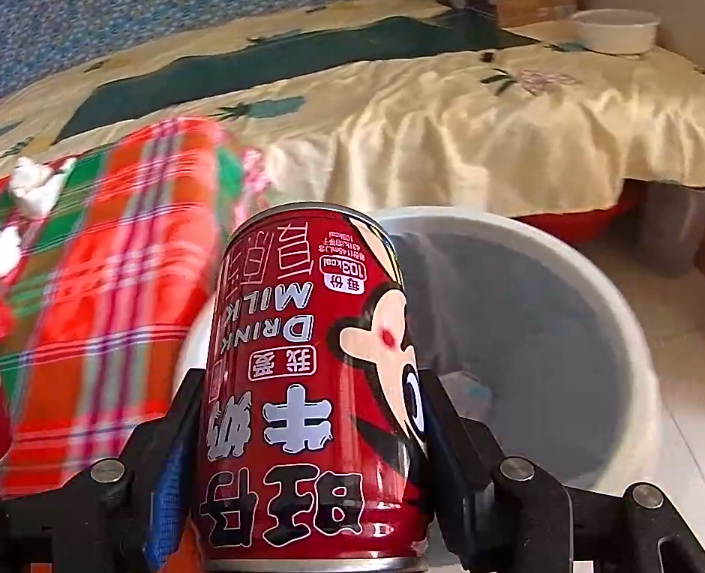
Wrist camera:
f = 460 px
### Depth to the spot at x=278, y=134, please. [inches]
24.6

### Depth to the spot at x=392, y=411, please. [inches]
3.5

### Depth to the spot at x=224, y=20, please. [inches]
50.6

### Depth to the spot at x=22, y=377, please. [inches]
9.0

### Depth to the spot at x=187, y=434, please. [inches]
3.6

### Depth to the spot at x=391, y=457, please. [inches]
3.3

